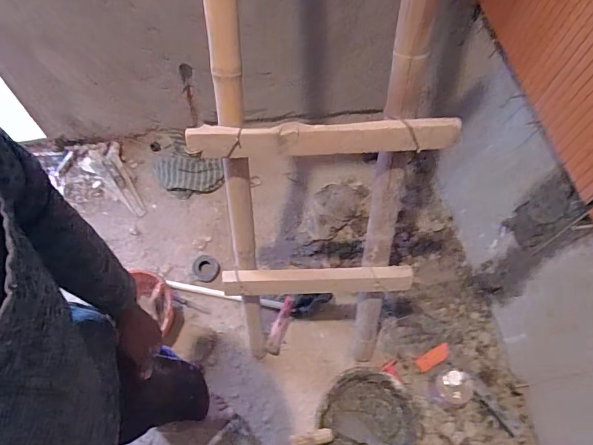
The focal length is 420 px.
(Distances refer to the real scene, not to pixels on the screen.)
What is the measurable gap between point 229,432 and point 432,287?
81.6cm

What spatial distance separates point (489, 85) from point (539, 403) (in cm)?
93.0

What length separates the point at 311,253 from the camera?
156.1 centimetres

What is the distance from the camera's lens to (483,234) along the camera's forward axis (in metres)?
1.407

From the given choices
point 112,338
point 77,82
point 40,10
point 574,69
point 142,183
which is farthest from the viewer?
point 142,183

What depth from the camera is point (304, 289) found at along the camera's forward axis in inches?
41.00

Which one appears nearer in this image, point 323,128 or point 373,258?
point 323,128

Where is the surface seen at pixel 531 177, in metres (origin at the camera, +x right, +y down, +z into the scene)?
(0.628, -0.120, 1.148)

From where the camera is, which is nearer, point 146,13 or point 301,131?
point 301,131

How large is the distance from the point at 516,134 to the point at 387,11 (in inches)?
23.77

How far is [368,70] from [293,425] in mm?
1292

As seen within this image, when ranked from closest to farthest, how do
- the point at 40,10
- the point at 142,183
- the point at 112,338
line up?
the point at 112,338 → the point at 40,10 → the point at 142,183

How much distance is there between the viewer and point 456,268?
1.529 m

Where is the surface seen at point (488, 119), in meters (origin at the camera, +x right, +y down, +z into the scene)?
(0.580, -0.313, 1.296)

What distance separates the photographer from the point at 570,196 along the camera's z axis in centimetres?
99.9

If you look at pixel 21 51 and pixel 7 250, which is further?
pixel 21 51

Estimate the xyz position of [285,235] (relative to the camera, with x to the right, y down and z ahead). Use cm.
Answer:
(-4.1, 4.9, 157.7)

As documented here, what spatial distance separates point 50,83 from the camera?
1.463m

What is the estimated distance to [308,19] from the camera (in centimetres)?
143.7

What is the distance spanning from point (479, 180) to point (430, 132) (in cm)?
73.7

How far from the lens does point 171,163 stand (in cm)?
164.3

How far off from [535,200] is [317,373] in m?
0.806

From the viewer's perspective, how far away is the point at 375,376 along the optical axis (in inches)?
46.41
